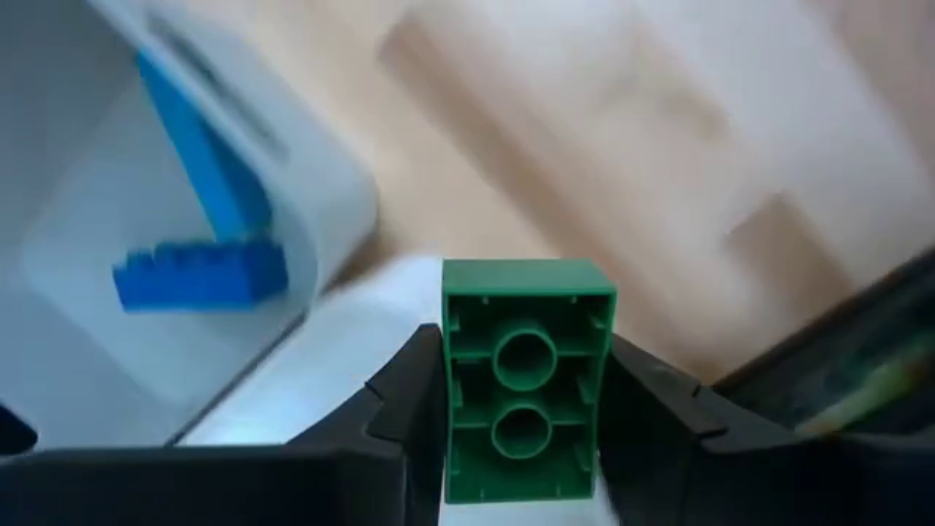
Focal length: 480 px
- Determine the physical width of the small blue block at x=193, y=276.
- 29 millimetres
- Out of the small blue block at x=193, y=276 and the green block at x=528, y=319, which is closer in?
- the green block
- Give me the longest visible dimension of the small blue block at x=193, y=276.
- 72 millimetres
